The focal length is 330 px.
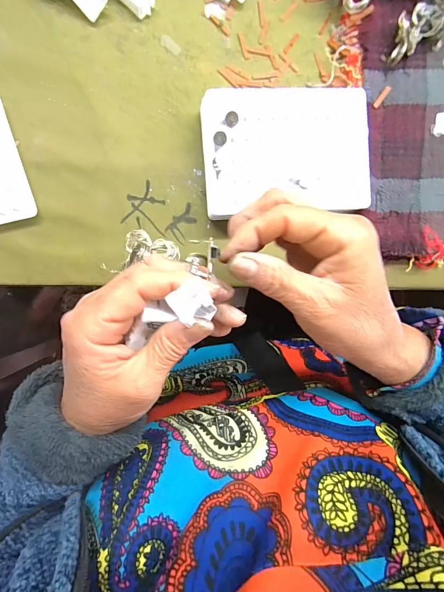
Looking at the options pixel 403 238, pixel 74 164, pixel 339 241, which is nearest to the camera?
pixel 339 241

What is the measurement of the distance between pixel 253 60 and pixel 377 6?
0.113 m

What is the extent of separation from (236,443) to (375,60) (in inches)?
13.13

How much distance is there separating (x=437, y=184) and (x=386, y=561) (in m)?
0.294

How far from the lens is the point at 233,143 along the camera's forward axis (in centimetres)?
26.8

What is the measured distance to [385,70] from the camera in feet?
0.980

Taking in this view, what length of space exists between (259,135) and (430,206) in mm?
165

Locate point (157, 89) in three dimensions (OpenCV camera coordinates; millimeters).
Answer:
(-54, -169, 279)

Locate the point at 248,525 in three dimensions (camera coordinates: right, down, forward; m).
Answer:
(0.015, 0.135, 0.190)

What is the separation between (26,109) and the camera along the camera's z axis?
0.856ft

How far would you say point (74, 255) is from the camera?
26.5cm

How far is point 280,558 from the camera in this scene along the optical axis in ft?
0.531

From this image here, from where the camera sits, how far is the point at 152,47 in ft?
0.916

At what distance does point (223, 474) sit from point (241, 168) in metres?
0.227

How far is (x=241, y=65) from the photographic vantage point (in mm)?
292

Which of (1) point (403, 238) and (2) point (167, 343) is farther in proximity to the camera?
(1) point (403, 238)

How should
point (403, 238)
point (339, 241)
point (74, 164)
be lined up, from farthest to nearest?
point (403, 238), point (74, 164), point (339, 241)

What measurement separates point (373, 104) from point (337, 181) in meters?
0.077

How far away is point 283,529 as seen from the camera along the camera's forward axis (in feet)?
0.569

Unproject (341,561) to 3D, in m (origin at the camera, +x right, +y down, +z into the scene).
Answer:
(0.060, 0.135, 0.165)

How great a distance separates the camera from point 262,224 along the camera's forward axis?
187 millimetres

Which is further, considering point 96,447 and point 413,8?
point 413,8
